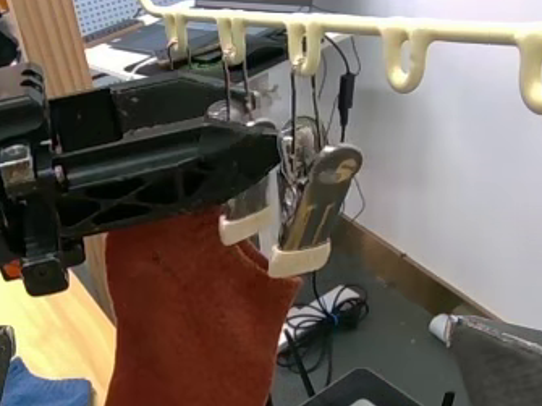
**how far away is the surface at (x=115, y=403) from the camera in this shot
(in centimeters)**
30.2 cm.

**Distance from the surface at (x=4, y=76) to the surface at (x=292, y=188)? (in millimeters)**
102 mm.

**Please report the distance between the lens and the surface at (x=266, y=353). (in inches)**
11.5 in.

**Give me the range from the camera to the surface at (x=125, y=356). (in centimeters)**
28.7 cm.

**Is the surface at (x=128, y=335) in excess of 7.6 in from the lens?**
Yes.

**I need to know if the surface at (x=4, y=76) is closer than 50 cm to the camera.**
Yes.

